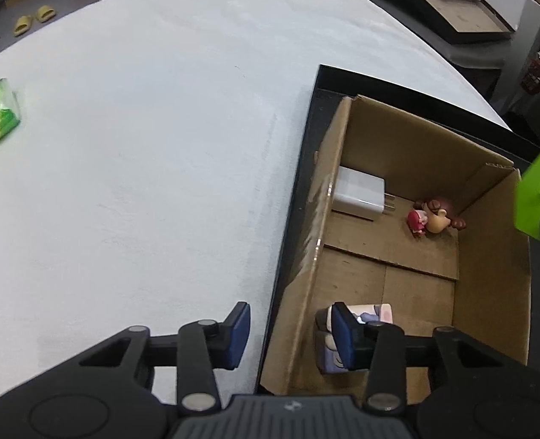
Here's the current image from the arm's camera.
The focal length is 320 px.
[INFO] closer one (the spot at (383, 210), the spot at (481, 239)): spot at (481, 239)
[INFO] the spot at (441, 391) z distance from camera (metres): 0.055
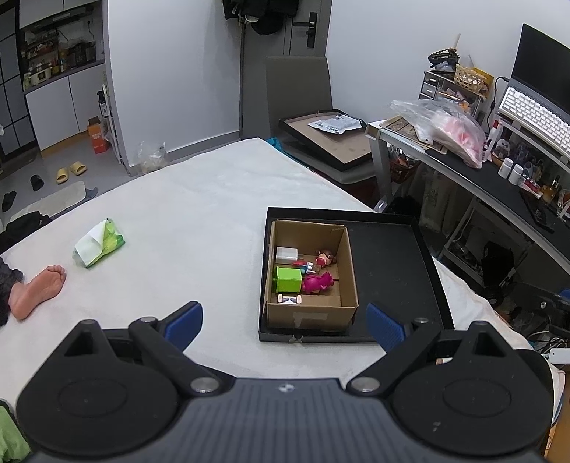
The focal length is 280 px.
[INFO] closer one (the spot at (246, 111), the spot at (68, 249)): spot at (68, 249)
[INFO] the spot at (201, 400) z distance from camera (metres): 0.051
